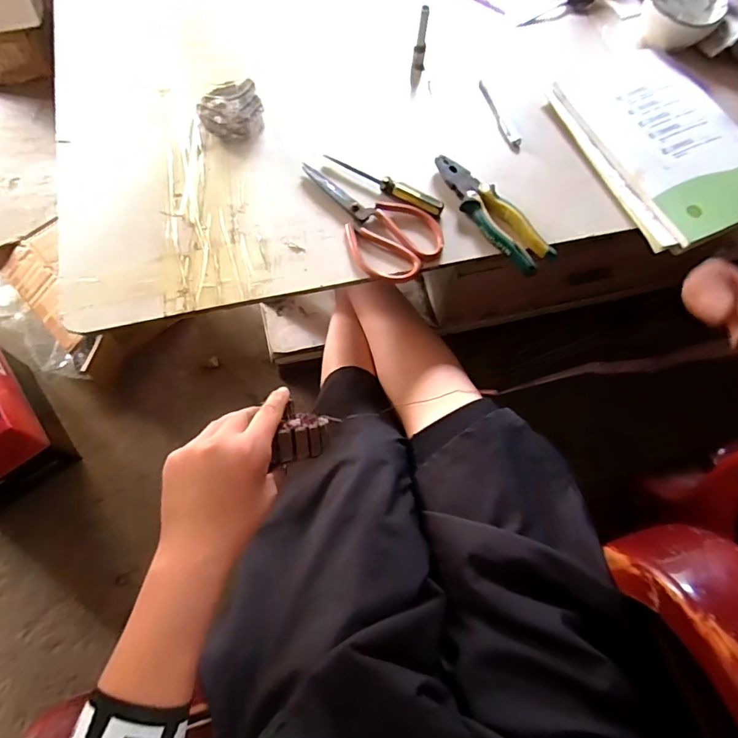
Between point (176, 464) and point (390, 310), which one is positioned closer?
point (176, 464)

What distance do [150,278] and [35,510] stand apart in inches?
22.58

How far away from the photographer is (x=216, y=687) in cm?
51.6

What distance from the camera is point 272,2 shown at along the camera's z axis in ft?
2.475

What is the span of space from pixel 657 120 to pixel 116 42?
758mm

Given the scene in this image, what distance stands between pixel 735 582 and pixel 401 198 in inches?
19.67

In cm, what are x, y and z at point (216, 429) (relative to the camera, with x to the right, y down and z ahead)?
(-12.1, 4.8, 38.8)

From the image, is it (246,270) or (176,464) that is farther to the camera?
(246,270)

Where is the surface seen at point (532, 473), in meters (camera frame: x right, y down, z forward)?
(0.172, 0.110, 0.515)

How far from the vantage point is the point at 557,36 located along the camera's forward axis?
0.723m

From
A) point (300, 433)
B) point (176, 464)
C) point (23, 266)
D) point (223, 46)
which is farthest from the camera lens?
point (23, 266)

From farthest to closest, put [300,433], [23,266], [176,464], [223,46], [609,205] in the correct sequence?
[23,266] > [223,46] > [609,205] > [300,433] > [176,464]

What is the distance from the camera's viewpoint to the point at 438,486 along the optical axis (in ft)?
1.678

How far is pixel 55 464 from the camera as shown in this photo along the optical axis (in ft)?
2.854

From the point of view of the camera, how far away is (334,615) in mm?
449

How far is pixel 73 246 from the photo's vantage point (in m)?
0.561

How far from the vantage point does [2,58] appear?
1.195 m

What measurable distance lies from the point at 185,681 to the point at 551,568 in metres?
0.319

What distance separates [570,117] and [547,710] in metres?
0.693

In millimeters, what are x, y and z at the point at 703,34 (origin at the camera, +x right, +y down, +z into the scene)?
(497, -498, 726)

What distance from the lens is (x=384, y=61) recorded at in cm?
71.9

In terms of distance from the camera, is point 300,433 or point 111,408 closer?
point 300,433

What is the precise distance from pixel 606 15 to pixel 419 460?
30.68 inches
